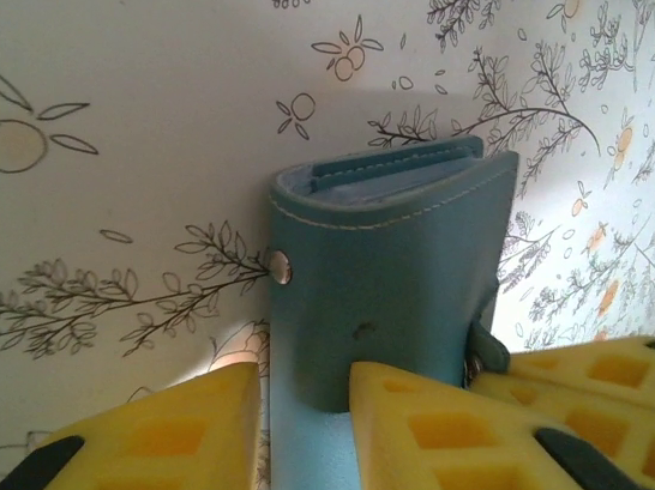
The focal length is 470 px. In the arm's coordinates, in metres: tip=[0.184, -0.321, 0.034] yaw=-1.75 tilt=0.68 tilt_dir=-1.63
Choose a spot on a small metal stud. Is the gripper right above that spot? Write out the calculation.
Small metal stud: pixel (281, 267)
Where the gripper would land: (309, 382)
Gap right in the image ~ -0.001 m
Gap up in the image ~ 0.023 m
Image right, in the arm's axes = (cos(yaw), sin(yaw)) = (cos(-1.75), sin(-1.75)) = (-0.178, -0.984)
Image up, in the arm's axes = (-sin(yaw), cos(yaw)) = (0.984, -0.178)
Move = gap right * image right + gap up * image up = -0.001 * (-0.178, -0.984) + 0.023 * (0.984, -0.178) = (0.023, -0.003) m
Goal = tip + move = (0.184, -0.321) + (0.023, -0.003) = (0.207, -0.324) m
Length of the move = sqrt(0.023**2 + (-0.003)**2) = 0.023 m
Lined up (within 0.02 m)? 0.023 >= 0.02, so no
